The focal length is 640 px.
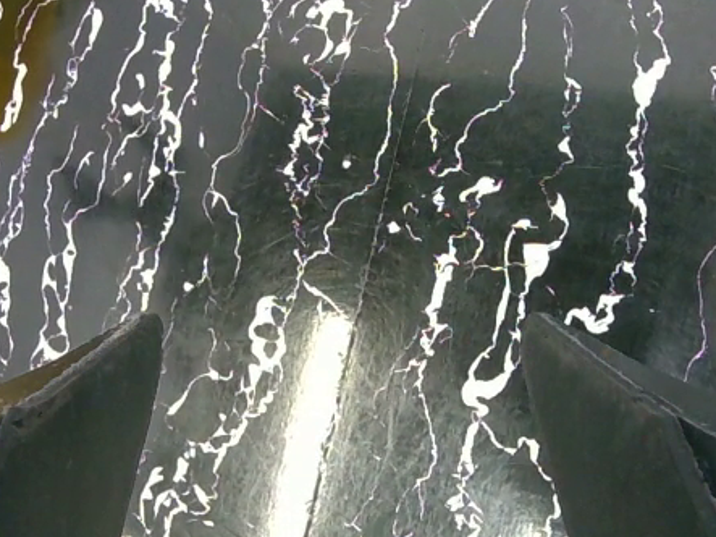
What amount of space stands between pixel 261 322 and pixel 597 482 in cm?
28.8

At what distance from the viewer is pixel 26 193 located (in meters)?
0.446

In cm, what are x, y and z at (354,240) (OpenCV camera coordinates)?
(-0.2, -1.7, 36.8)

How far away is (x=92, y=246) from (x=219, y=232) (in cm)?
9.6

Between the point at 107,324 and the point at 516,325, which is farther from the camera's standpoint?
the point at 107,324

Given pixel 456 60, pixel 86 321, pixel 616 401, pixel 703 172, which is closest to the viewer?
pixel 616 401

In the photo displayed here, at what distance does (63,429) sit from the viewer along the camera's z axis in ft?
0.322

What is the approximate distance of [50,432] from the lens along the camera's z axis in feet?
0.308

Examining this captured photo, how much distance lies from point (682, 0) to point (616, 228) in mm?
126

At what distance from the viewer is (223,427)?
14.91 inches

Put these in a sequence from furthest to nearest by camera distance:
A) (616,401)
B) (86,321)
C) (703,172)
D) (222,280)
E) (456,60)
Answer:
(86,321), (222,280), (456,60), (703,172), (616,401)

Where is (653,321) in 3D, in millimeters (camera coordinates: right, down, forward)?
(147, 26, 316)

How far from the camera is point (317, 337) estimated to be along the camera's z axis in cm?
36.8

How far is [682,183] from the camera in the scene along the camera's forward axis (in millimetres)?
319

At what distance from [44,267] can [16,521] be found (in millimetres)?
390

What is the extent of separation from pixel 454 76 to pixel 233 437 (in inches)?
9.73

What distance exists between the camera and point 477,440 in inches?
13.19

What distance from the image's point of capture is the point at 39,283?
0.432 meters

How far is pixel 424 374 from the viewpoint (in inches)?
13.67

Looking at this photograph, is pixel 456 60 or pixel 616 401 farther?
pixel 456 60

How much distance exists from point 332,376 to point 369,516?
7.8cm

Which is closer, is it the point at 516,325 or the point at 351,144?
the point at 516,325

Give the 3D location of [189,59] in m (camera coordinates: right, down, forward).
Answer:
(-0.113, -0.140, 0.417)
